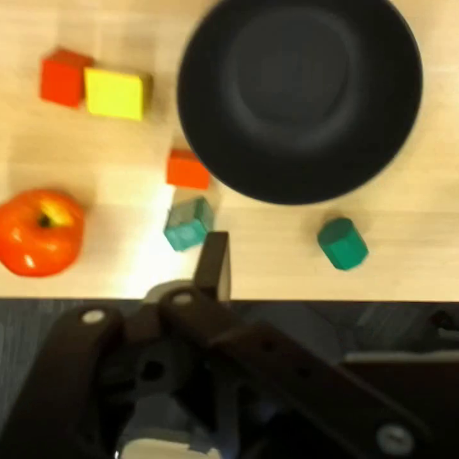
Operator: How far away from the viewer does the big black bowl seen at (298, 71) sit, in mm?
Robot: It's roughly 371 mm from the lens.
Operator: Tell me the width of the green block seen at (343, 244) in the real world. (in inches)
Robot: Somewhere near 1.5 in.
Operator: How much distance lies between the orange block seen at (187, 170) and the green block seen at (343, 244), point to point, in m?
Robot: That's roughly 0.156 m.
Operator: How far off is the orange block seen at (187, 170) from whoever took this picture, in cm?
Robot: 40.2 cm, roughly.
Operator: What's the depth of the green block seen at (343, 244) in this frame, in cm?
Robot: 43.5 cm or so.
